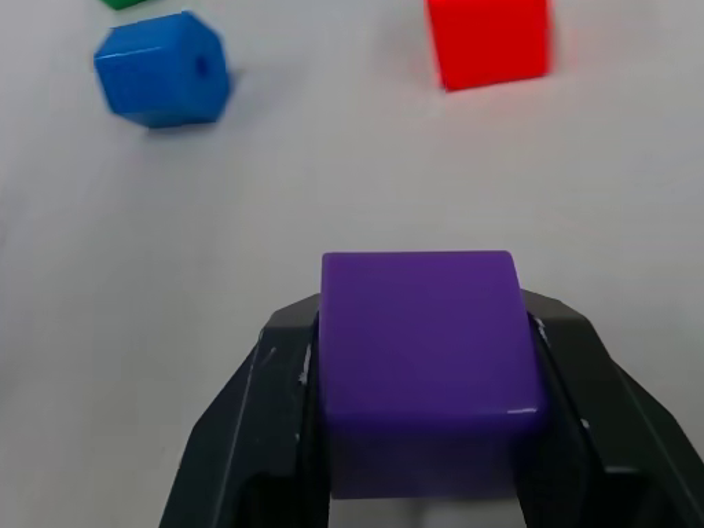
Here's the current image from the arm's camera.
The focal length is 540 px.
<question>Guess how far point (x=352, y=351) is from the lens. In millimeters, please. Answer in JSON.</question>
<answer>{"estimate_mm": 71}</answer>
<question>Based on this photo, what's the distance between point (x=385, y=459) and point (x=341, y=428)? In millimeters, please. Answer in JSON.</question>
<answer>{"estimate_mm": 9}</answer>
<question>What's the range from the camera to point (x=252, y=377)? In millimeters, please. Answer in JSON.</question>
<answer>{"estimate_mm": 66}</answer>
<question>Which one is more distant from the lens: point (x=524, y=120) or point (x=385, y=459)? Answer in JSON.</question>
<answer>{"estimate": "point (x=524, y=120)"}</answer>
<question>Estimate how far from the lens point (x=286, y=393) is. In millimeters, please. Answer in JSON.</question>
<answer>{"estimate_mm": 63}</answer>
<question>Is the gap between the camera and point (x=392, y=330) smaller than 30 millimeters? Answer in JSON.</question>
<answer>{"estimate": false}</answer>
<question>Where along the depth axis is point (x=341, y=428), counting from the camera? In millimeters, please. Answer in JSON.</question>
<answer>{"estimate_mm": 67}</answer>
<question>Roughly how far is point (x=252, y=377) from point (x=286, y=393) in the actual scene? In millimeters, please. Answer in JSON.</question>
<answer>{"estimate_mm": 5}</answer>
